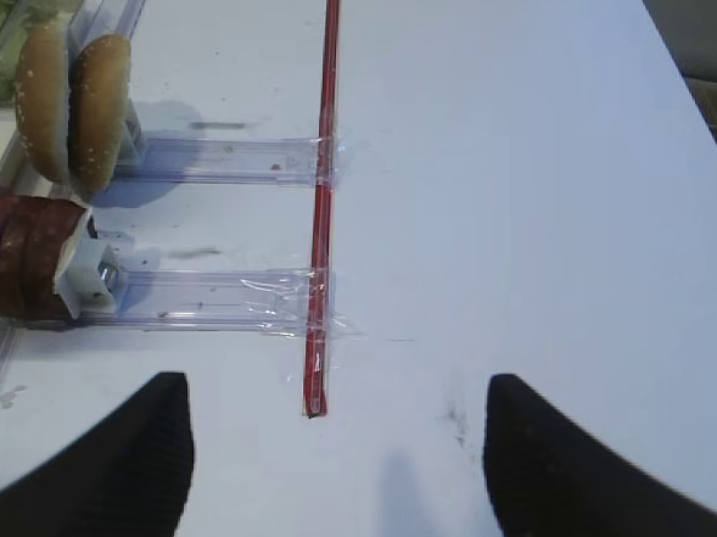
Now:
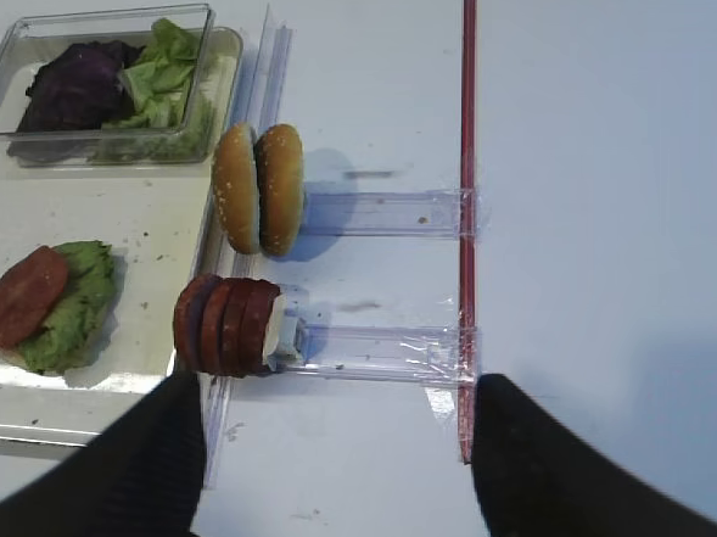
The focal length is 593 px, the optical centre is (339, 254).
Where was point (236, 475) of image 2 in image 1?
[7, 450]
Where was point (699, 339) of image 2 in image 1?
[564, 278]
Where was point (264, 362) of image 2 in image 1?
[56, 290]
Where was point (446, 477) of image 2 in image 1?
[286, 435]
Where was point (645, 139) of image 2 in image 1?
[503, 104]
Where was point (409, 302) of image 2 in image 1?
[255, 248]
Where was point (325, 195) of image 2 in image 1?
[166, 142]
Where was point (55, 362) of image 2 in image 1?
out of view
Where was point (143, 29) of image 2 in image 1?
out of view
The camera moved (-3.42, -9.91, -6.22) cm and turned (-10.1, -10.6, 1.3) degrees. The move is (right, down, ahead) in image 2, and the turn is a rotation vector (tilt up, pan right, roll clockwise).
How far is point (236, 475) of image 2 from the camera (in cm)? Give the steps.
Same point in image 1: (7, 450)
Lens distortion: small
With the camera's turn undone = (7, 450) rotated by (10.1, 10.6, -1.3) degrees = (152, 334)
Parallax in y = 334 − 475 = -141 px
Pixels from centre = 334 − 254 = 80 px
Depth = (focal length × move down − pixels from centre × move ahead) ÷ parallax = (593 × (-9.91) − 80 × (-6.22)) ÷ (-141) = (-5876.63 − (-497.6)) ÷ (-141) = -5379.03 ÷ (-141) = 38.1 cm
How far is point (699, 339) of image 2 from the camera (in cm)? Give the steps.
Same point in image 1: (564, 278)
Lens distortion: small
With the camera's turn undone = (564, 278) rotated by (10.1, 10.6, -1.3) degrees = (703, 163)
Parallax in y = 163 − 339 = -176 px
Pixels from centre = 163 − 254 = -91 px
Depth = (focal length × move down − pixels from centre × move ahead) ÷ parallax = (593 × (-9.91) − (-91) × (-6.22)) ÷ (-176) = (-5876.63 − 566.02) ÷ (-176) = -6442.65 ÷ (-176) = 36.6 cm
